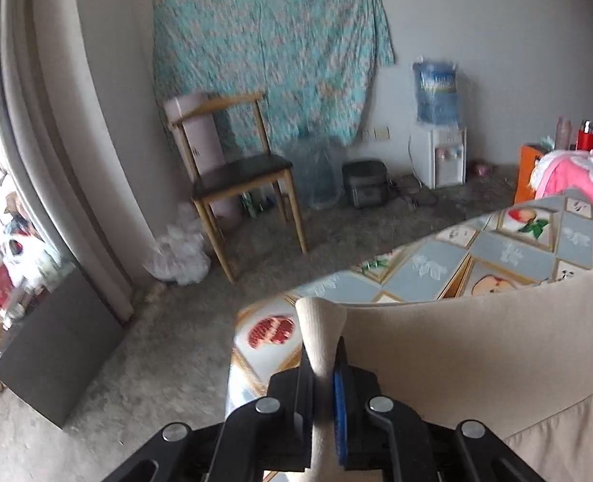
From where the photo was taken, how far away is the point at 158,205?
138.6 centimetres

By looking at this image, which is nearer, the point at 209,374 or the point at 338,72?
the point at 209,374

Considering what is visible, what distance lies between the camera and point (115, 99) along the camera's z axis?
1101 mm

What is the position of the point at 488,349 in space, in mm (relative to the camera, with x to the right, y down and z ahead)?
(95, 51, 117)

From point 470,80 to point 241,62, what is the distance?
1.38 meters

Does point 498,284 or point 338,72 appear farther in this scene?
point 338,72

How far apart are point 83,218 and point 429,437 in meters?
1.49

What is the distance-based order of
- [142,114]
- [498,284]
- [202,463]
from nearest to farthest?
[202,463]
[498,284]
[142,114]

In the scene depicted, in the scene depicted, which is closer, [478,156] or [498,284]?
[498,284]

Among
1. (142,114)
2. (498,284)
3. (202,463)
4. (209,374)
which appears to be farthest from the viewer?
(142,114)

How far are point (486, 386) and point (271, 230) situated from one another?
1479 millimetres

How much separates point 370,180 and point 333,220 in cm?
28.0

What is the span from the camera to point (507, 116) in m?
1.53

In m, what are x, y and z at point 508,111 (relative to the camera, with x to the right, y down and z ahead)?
(1.408, -0.948, 1.505)

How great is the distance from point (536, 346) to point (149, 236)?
148.0 cm

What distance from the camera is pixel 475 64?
53.96 inches

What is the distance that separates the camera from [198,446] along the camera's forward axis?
0.06m

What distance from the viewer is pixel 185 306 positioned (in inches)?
47.27

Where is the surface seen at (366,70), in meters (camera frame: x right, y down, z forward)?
(0.373, -0.988, 1.464)

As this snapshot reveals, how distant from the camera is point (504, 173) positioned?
1667 millimetres

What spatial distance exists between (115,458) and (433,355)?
1.06 meters

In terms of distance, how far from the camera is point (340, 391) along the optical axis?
0.08m

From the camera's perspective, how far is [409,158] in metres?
1.76
